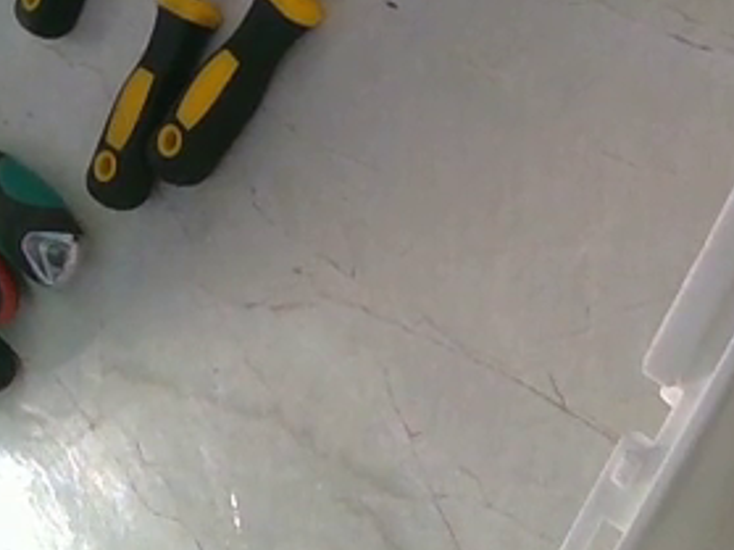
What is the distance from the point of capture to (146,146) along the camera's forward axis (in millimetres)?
272

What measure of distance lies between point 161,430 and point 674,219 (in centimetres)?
15.4

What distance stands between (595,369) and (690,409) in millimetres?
83

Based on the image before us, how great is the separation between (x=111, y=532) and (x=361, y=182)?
130mm

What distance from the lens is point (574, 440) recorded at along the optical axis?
0.221 meters

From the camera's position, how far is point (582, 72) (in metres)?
0.215

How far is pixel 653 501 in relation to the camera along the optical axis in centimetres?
13.9

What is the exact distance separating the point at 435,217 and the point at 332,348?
0.142 ft

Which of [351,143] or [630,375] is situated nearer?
[630,375]

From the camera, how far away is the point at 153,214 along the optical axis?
28.8 cm

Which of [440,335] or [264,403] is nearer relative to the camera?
[440,335]

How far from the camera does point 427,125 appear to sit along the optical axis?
0.780 ft

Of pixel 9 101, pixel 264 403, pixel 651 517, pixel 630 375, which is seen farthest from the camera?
pixel 9 101

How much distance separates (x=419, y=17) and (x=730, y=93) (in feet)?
0.245

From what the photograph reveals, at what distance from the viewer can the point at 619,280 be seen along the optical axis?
21.3 centimetres

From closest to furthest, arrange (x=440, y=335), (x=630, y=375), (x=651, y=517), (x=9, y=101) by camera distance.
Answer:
1. (x=651, y=517)
2. (x=630, y=375)
3. (x=440, y=335)
4. (x=9, y=101)

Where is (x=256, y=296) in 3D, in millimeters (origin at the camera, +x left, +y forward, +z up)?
(28, 269, -5)

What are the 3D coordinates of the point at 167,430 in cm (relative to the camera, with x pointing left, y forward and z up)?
(5.4, 28.9, -4.2)

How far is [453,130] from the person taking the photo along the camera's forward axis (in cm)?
23.4

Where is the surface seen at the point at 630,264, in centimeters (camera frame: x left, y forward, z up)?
(-5.4, 21.2, 0.2)

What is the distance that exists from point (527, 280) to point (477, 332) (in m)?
0.017

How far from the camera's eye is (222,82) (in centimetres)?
25.4

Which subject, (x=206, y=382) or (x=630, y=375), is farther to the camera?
(x=206, y=382)
